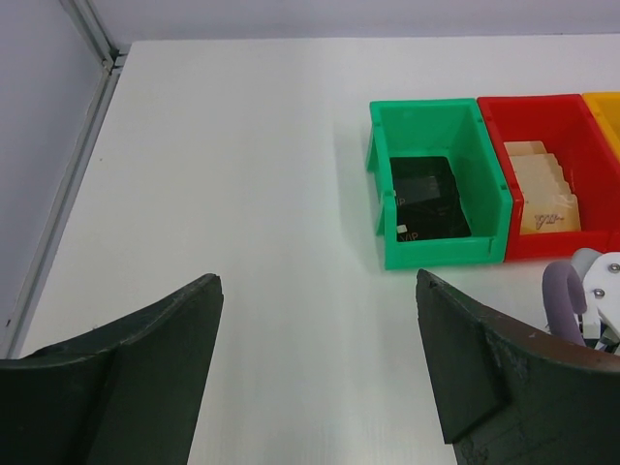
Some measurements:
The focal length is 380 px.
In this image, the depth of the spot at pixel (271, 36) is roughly 61 centimetres.
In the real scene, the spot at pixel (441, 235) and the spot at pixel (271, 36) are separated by 43 centimetres, point to point.
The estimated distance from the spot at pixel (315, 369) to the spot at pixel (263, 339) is 6 centimetres.
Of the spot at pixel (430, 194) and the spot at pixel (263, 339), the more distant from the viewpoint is the spot at pixel (430, 194).
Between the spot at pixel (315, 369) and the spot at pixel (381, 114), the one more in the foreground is the spot at pixel (315, 369).
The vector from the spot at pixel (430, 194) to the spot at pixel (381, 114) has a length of 11 centimetres.
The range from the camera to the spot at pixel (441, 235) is 42 centimetres.
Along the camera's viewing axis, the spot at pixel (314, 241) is 42 centimetres out.
